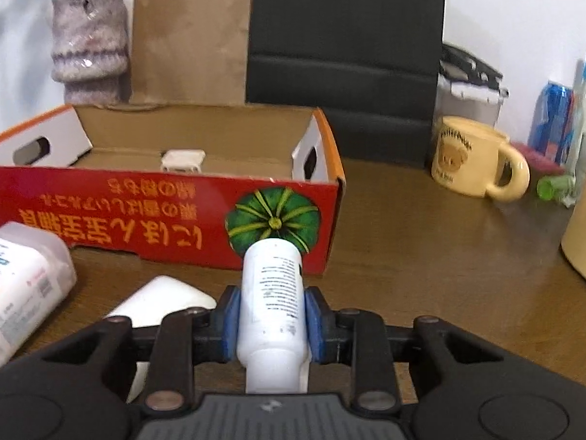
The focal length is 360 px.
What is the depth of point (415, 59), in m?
0.417
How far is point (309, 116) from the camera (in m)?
0.417
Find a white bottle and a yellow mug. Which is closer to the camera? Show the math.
White bottle: pixel (272, 348), depth ≈ 10.5 cm
Yellow mug: pixel (471, 151), depth ≈ 37.8 cm
Depths: 10.5 < 37.8
Closer to the camera: white bottle
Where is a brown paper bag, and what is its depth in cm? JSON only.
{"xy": [192, 18], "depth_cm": 47.8}
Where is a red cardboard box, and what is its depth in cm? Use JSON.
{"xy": [78, 173], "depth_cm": 21.5}
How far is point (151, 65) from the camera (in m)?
0.522
